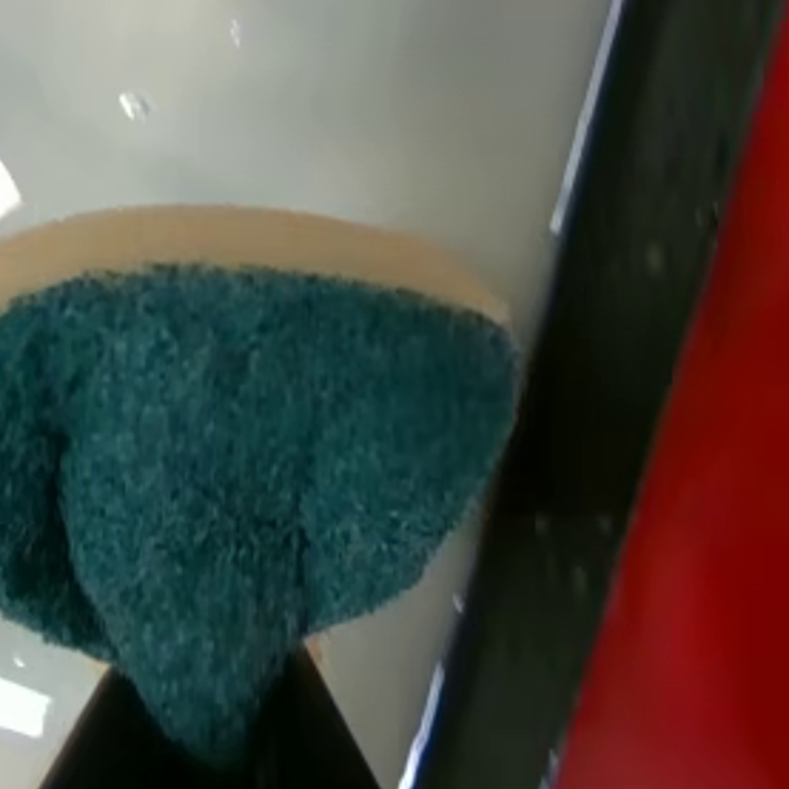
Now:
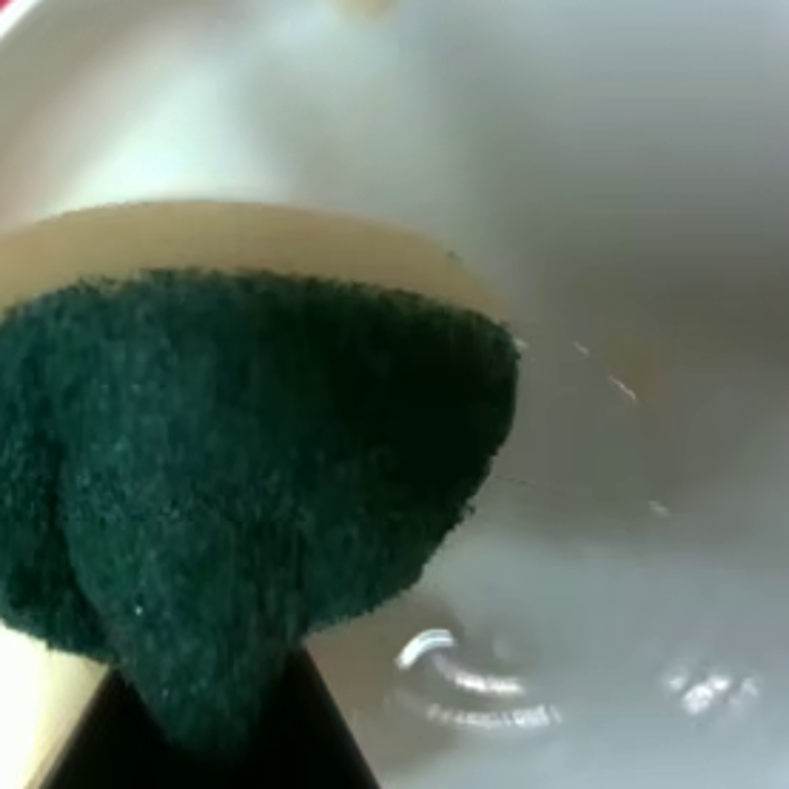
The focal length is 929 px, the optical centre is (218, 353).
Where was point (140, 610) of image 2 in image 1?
moved
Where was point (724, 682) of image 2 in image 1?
out of view
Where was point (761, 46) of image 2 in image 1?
out of view
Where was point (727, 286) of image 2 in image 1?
out of view
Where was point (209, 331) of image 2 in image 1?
moved
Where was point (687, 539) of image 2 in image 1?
out of view
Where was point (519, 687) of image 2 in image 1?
out of view
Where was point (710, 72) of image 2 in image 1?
out of view
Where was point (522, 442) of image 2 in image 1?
out of view
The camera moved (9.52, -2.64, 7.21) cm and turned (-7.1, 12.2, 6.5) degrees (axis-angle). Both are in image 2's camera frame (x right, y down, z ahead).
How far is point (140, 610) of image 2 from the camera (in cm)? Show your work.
Match in image 1: it moved, so can't triangulate
Estimated depth ≈ 7.6 cm
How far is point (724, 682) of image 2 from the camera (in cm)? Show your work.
Match in image 1: out of view, so can't triangulate
Estimated depth ≈ 12.9 cm
